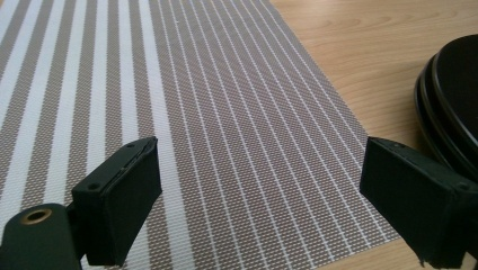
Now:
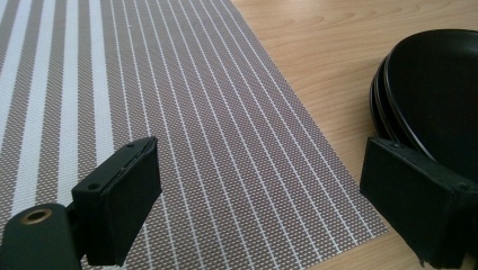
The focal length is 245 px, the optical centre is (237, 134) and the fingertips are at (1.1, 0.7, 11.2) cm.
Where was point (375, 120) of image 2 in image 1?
[422, 120]
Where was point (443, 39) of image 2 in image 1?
out of view
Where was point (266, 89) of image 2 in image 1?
[309, 86]
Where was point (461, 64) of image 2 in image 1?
out of view
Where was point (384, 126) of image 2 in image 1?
[433, 125]
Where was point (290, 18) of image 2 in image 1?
[327, 20]
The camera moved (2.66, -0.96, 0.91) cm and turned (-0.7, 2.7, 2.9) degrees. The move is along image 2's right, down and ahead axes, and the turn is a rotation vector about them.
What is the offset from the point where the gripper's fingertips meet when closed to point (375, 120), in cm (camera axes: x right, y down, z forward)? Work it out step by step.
In image 1: (422, 120)
Lens distortion: small
Corrected for the turn = (422, 120) rotated by (0.7, -2.7, -2.9) degrees = (404, 109)
Disparity in x = 404 - 375 = 29 px
Pixels from centre = 404 - 237 = 167 px
Depth = (focal length * move right - pixels from centre * move ahead) / disparity = (245 * 2.66 - 167 * 0.91) / 29 = (651.7 - 151.97) / 29 = 499.73 / 29 = 17.2 cm
Right of the camera = (x - centre x) * depth / focal length = (375 - 237) * 17.2 / 245 = 9.7 cm
Down from the camera = (y - centre y) * depth / focal length = (120 - 134) * 17.2 / 245 = -1.0 cm
Offset = (right, down, depth) - fingertips = (9.7, -1.0, 17.2) - (1.1, 0.7, 11.2) = (8.6, -1.7, 6.0) cm
Would closing now pinch that exact spot? no
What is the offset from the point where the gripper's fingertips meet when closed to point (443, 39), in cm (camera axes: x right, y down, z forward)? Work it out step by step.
In image 1: out of view, so can't triangulate
Estimated depth: about 20.5 cm
Right of the camera: about 17.4 cm
Down from the camera: about -8.0 cm
Offset = (right, down, depth) - fingertips = (17.4, -8.0, 20.5) - (1.1, 0.7, 11.2) = (16.3, -8.7, 9.3) cm
Would closing now pinch that exact spot? no
